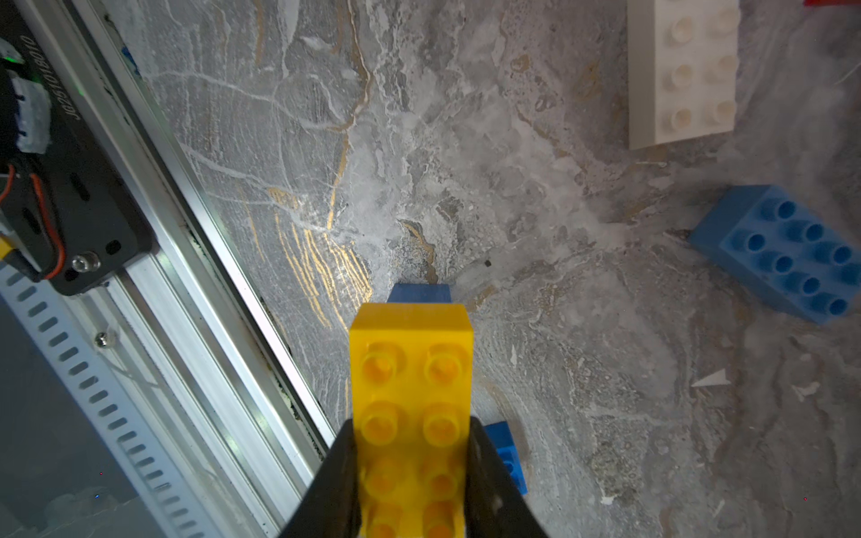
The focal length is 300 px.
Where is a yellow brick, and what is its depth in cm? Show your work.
Location: (410, 342)
Endpoints: (354, 420), (468, 420)
Span in pixels = 468 - 354 = 114 px
Real span ≈ 2.9 cm
Distance = focal length · real span / span in pixels = 300 · 2.9 / 114 = 7.6 cm
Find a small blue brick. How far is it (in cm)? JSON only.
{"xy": [497, 430], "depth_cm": 18.4}
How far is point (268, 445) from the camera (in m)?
0.204
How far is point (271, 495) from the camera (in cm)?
21.1
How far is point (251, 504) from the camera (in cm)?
21.4
